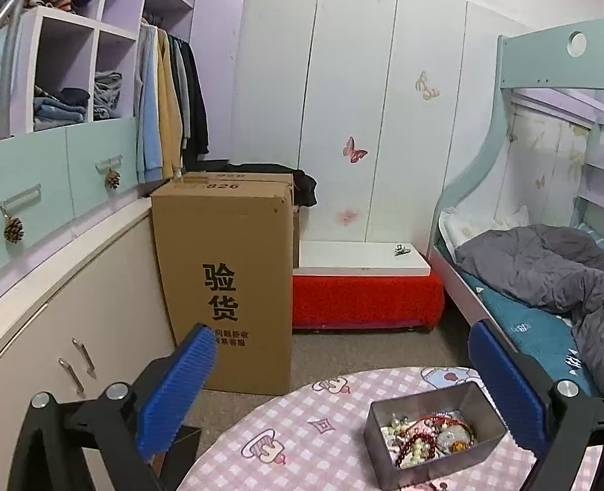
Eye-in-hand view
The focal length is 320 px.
Measured from the camera, the round table at x=289, y=472 is 0.29 meters away.
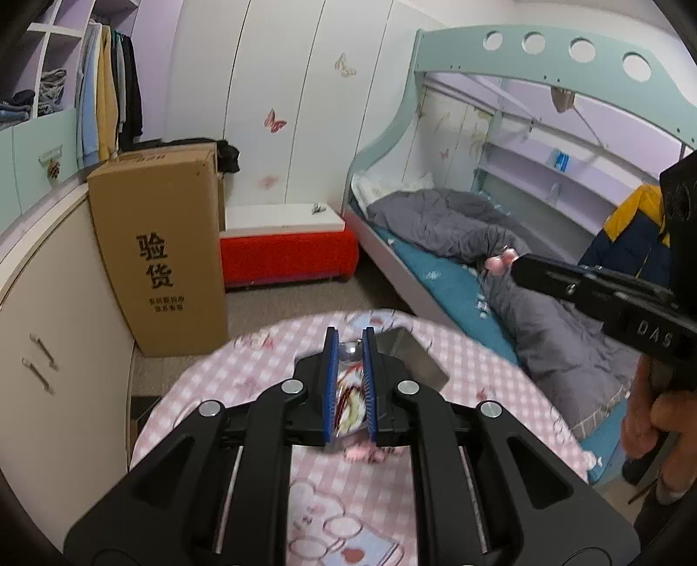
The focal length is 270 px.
Measured from the camera, the silver bell at x=349, y=348 is 0.12 meters away.
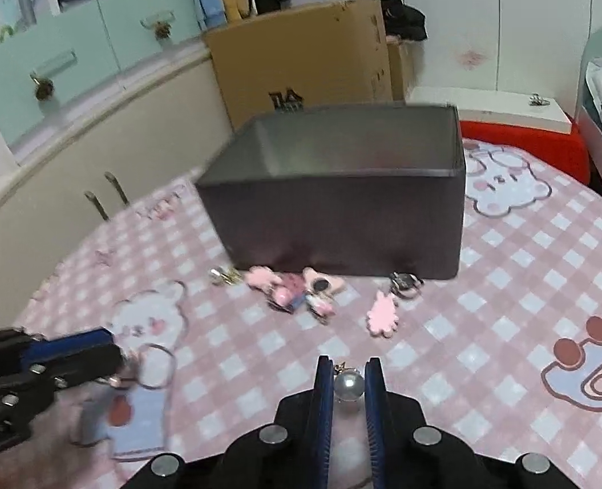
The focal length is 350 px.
Measured from the camera, the spot at pixel x=425, y=206 is 0.15 meters away.
